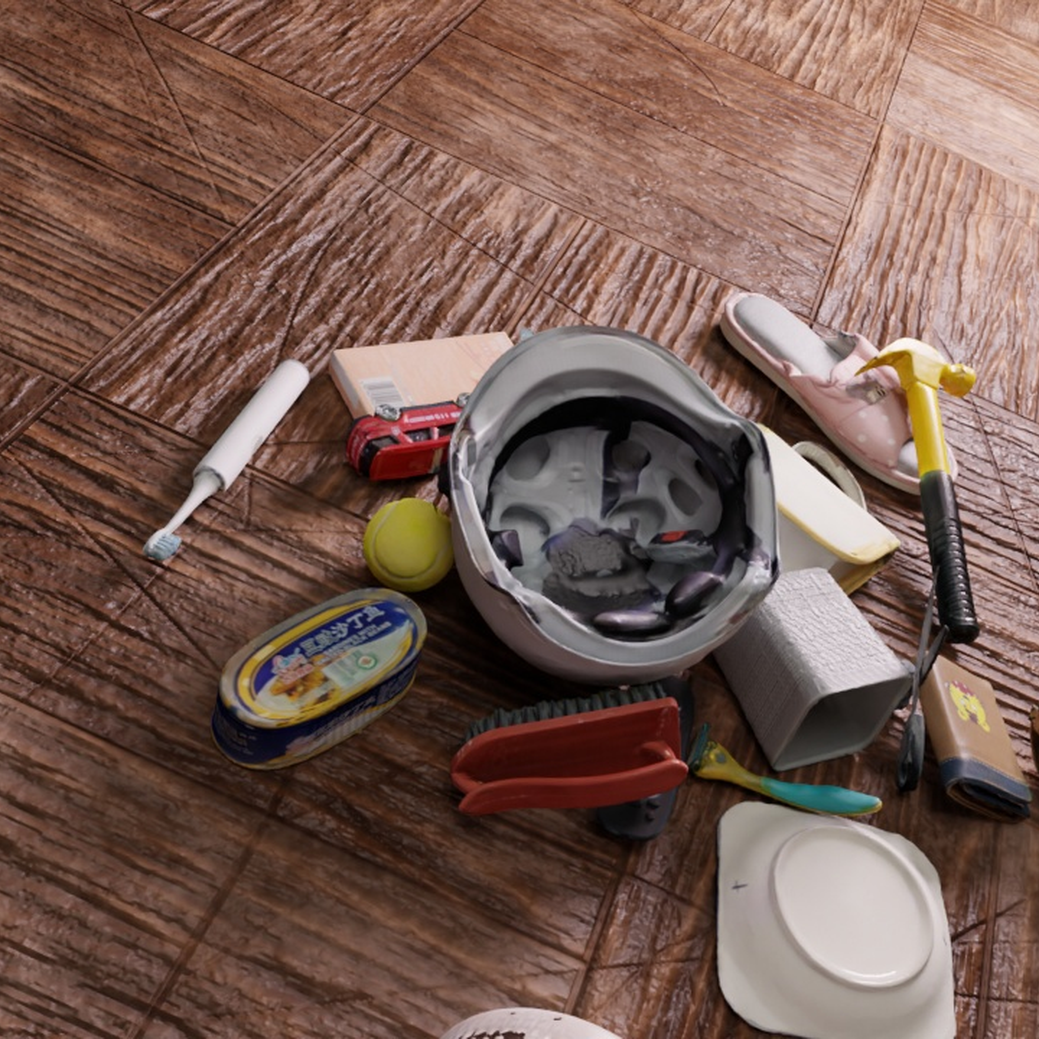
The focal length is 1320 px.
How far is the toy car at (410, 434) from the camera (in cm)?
100.8
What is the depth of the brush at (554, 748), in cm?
82.7
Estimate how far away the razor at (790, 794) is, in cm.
89.4
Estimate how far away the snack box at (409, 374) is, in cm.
107.3
